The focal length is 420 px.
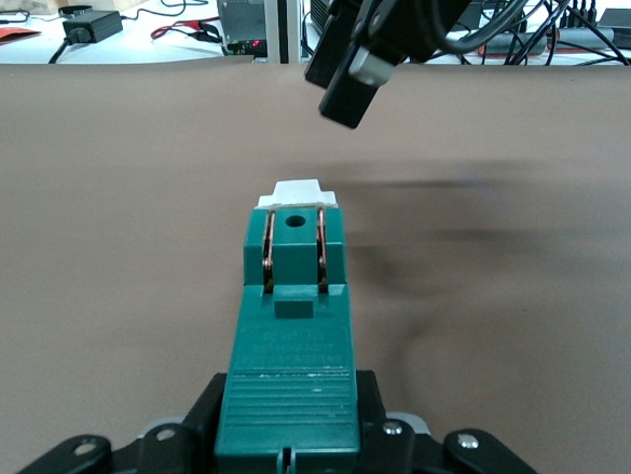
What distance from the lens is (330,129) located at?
0.370 meters

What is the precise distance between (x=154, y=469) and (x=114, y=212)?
20.8 cm

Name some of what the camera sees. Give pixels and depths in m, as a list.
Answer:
- load switch (292,329): 0.148 m

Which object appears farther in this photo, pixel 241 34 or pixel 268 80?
pixel 241 34

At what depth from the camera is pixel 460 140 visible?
353mm

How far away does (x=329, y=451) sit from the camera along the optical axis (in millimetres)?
114

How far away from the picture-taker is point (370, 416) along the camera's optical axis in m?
0.125

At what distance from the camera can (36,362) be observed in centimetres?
17.9

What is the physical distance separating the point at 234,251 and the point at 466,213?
14.7 centimetres

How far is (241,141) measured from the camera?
350mm

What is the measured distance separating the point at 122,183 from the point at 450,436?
271 millimetres

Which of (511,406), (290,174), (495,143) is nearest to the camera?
(511,406)

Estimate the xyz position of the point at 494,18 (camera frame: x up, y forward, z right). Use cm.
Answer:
(9.8, 18.6, 8.1)

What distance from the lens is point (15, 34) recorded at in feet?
2.190

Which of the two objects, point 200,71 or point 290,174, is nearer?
point 290,174

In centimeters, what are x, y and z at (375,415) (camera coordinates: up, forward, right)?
(-5.4, 12.6, 1.8)

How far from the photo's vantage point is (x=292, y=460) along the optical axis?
0.114 metres

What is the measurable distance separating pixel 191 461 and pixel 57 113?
1.334 feet
